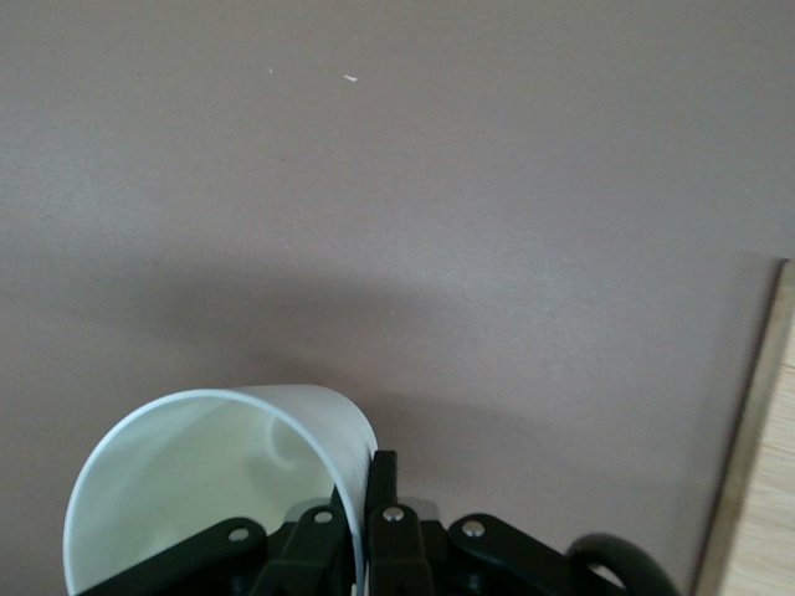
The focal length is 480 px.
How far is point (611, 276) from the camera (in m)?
0.23
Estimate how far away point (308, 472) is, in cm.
19.7
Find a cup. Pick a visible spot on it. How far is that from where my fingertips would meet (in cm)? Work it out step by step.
Where the fingertips would meet: at (368, 474), depth ≈ 16.4 cm
Cup: at (200, 458), depth ≈ 16.0 cm
Forward = object depth - fingertip depth = 16.0 - 16.4 = -0.4 cm
Right of the fingertips ≈ -5.6 cm
Down from the fingertips ≈ -0.6 cm
Distance = sqrt(forward^2 + right^2 + down^2) = sqrt((-0.4)^2 + (-5.6)^2 + (-0.6)^2) = 5.6 cm
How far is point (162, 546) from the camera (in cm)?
14.0
